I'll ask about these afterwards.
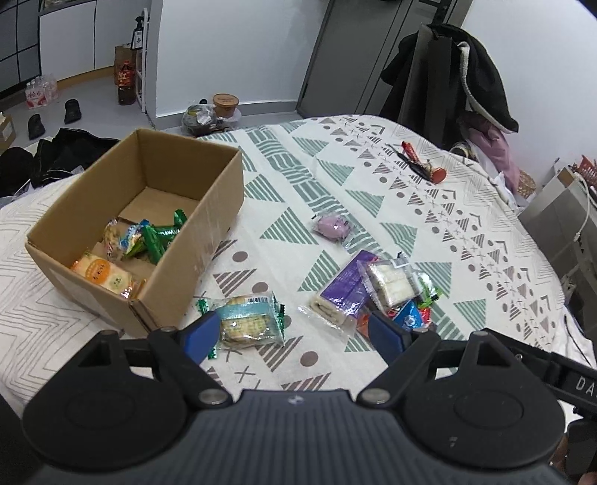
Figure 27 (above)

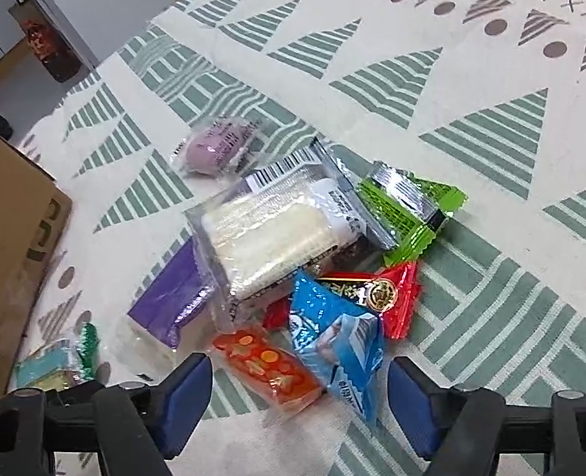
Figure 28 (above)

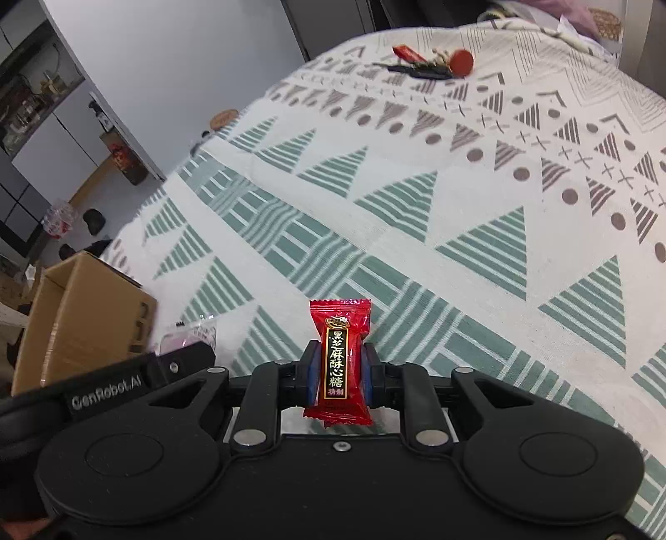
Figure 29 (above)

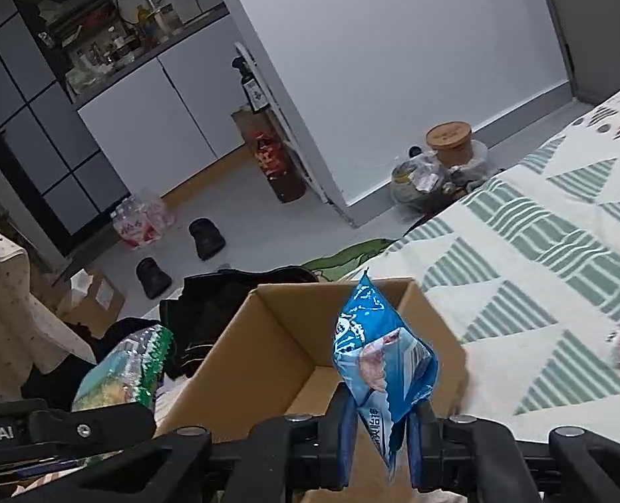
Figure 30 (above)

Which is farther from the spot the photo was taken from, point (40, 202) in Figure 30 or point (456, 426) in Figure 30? Point (40, 202) in Figure 30
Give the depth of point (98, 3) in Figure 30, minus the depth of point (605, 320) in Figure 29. 234.1 cm
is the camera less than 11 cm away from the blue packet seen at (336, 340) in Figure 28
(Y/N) N
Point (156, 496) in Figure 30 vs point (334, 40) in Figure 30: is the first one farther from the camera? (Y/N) N
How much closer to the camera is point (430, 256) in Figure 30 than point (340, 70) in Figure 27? 86.6 cm
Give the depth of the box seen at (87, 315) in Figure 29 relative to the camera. Around 19.1 cm
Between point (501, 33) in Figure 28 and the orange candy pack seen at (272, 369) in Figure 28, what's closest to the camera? The orange candy pack seen at (272, 369) in Figure 28
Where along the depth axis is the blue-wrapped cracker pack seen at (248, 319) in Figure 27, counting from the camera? Around 25.8 cm
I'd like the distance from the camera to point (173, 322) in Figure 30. Around 120.7 cm
